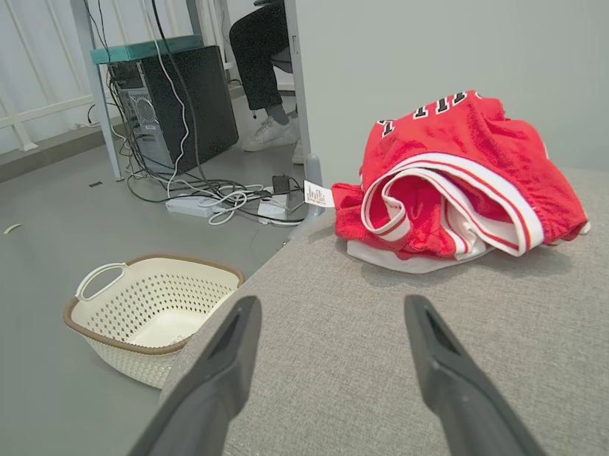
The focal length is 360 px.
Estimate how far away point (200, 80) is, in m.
1.388
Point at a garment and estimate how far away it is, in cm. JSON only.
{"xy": [459, 183], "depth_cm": 26.3}
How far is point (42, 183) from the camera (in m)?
1.507
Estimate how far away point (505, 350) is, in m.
0.215
